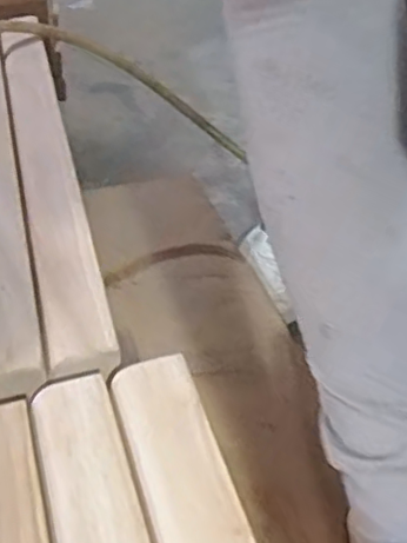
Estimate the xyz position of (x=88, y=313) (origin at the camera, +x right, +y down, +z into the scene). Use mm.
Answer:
(-62, 23, 384)

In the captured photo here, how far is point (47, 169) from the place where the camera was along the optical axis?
1.588 feet

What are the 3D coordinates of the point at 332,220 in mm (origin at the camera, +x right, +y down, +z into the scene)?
(47, -19, 272)

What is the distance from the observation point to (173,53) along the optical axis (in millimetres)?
1741

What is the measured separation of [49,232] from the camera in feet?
1.424

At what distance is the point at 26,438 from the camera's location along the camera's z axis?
32.8cm

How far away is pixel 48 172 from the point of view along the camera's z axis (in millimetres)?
480

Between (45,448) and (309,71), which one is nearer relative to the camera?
(309,71)

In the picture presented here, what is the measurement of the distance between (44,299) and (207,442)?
0.126 metres

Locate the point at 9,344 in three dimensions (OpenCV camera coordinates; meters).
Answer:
(-0.101, 0.038, 0.369)

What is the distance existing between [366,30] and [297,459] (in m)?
0.358

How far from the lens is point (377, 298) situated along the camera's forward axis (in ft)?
0.899

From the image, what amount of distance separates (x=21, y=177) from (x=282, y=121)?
0.248 metres

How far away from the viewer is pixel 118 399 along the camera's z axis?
13.62 inches

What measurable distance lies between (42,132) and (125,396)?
0.811 feet

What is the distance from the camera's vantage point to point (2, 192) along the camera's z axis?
46.4 centimetres

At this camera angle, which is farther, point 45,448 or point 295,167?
point 45,448

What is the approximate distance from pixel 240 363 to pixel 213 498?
0.297m

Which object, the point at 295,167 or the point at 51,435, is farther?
the point at 51,435

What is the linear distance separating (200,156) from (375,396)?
761 millimetres

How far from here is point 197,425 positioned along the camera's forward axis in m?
0.334
